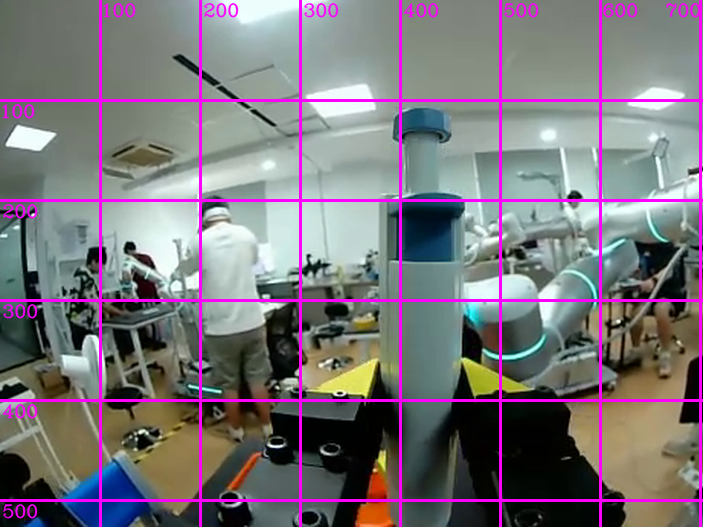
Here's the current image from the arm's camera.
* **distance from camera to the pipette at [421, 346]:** 0.09 m
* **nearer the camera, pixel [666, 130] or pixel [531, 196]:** Pixel [666, 130]
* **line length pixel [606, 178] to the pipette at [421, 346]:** 6.38 m
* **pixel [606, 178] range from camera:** 4.35 m
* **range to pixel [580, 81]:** 2.27 m
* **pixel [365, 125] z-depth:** 3.61 m
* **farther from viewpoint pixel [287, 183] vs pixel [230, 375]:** Pixel [287, 183]
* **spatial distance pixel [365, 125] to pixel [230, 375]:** 3.04 m
